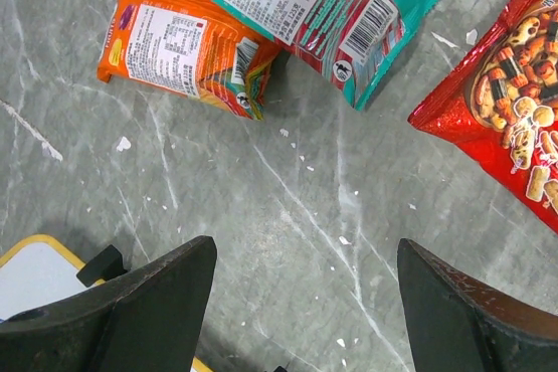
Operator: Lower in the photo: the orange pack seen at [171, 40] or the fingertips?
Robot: The fingertips are lower in the photo.
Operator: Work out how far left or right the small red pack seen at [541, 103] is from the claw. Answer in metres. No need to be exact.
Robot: 0.11 metres to the right, roughly.
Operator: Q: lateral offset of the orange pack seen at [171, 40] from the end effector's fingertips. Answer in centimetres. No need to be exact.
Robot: 10 centimetres to the left or so.
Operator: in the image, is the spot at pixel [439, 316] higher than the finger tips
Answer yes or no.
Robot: No.
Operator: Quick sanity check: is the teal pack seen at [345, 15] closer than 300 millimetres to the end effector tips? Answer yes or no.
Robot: Yes.
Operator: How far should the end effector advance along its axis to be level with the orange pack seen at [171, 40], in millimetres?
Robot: Still 148 millimetres.
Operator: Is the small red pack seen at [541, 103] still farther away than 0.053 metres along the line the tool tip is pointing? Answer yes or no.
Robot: Yes.
